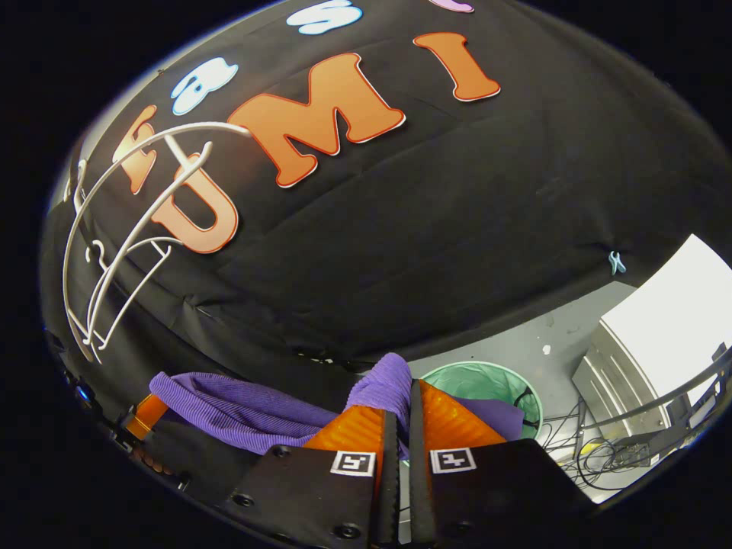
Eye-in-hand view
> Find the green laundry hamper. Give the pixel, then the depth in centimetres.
(485, 380), 60.3 cm
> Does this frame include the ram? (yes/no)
No
